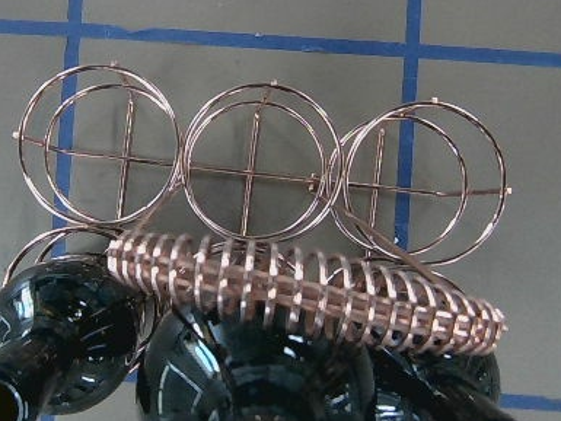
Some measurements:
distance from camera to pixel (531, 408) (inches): 19.3
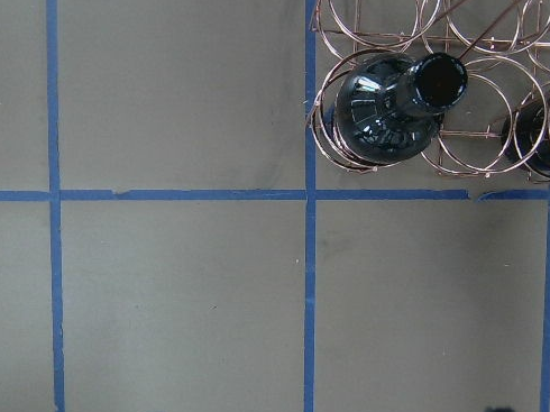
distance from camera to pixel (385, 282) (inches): 19.9
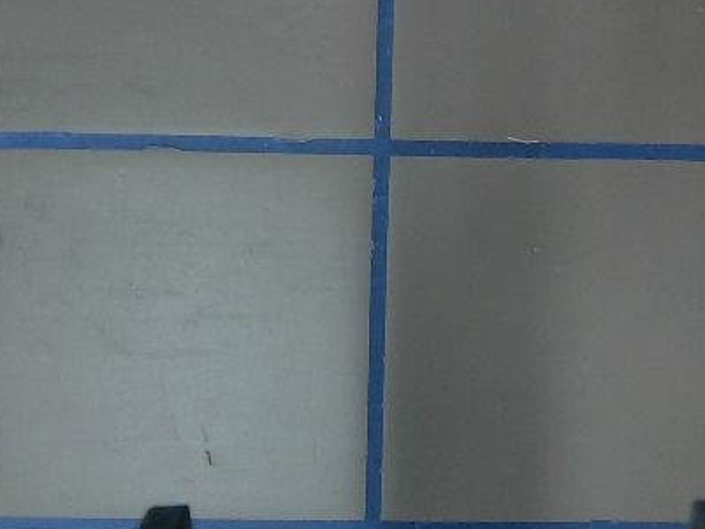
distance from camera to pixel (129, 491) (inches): 20.4
